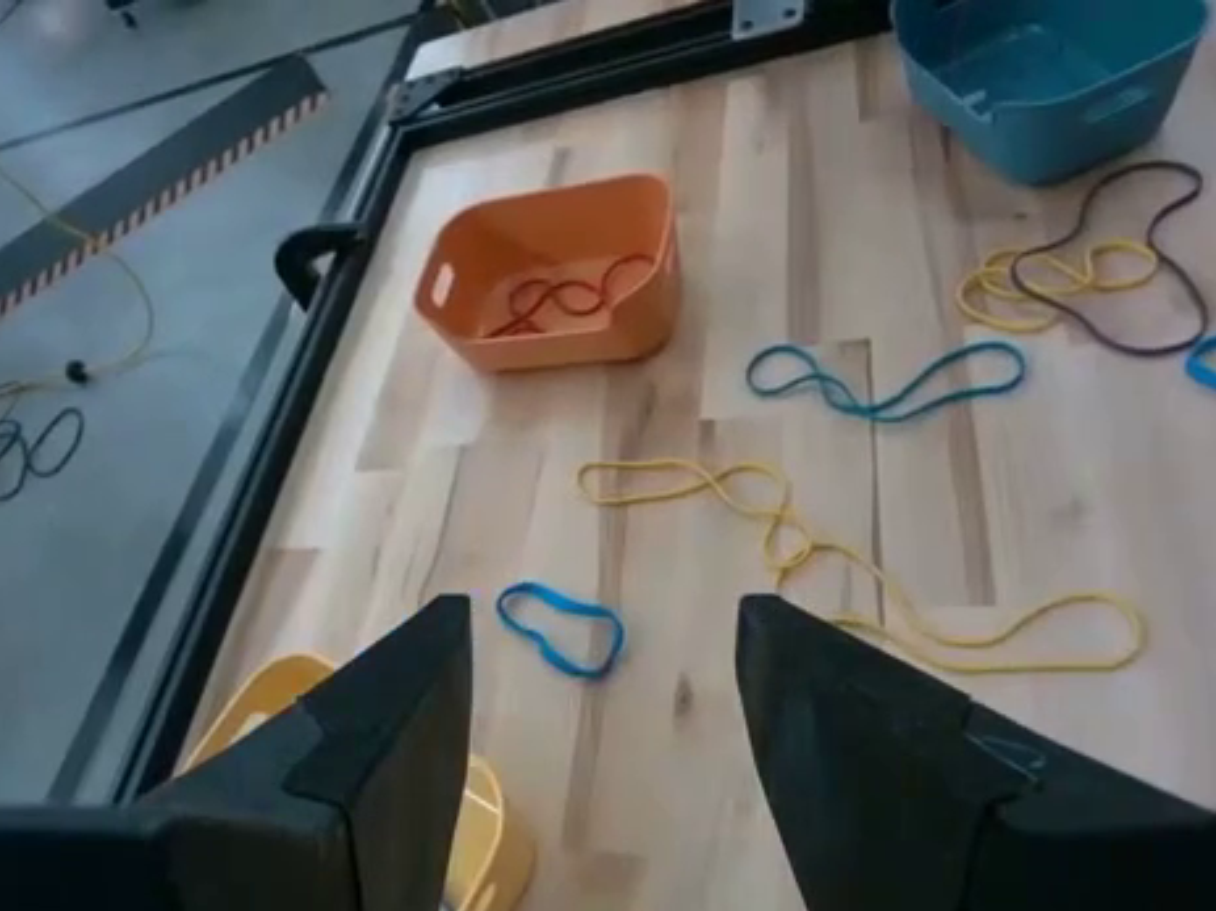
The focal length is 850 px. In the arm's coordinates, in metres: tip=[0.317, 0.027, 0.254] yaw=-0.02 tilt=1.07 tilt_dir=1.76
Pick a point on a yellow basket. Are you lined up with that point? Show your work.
Yellow basket: pixel (489, 867)
Spot straight below the gripper: below the picture
Error right in the picture ≈ -0.107 m
Error up in the picture ≈ 0.032 m
Picture right, in the arm's axes = (cos(yaw), sin(yaw)) = (cos(-0.02), sin(-0.02)) = (1.000, -0.020)
Picture up, in the arm's axes = (-sin(yaw), cos(yaw)) = (0.020, 1.000)
Move = error right × picture right + error up × picture up = -0.107 × (1.000, -0.020) + 0.032 × (0.020, 1.000) = (-0.106, 0.034) m
Goal = tip + move = (0.317, 0.027) + (-0.106, 0.034) = (0.211, 0.061) m
Distance to move = √((-0.106)² + 0.034²) = 0.111 m
Lined up (within 0.02 m)? 0.111 ≥ 0.02, so no
